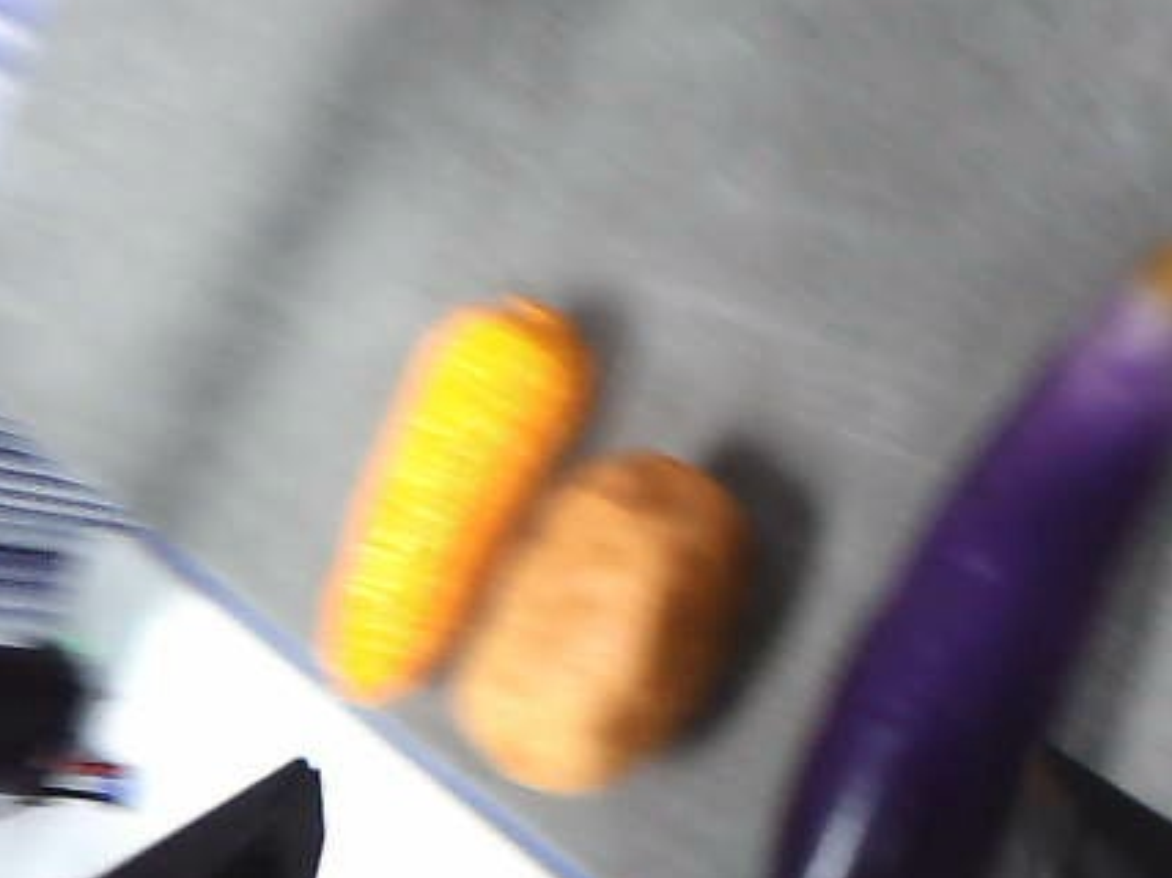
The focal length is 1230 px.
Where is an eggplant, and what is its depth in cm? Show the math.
Position in the image: (953, 684)
Opposite edges: (921, 546), (1089, 628)
Apparent size = √((1089 − 921)² + (628 − 546)²) = 187 px
Real size ≈ 3.8 cm
Distance from the camera = focal length × real size / apparent size = 1230 × 3.8 / 187 = 25.0 cm
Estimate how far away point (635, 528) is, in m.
0.31
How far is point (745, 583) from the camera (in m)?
0.33
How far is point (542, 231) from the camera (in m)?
0.42
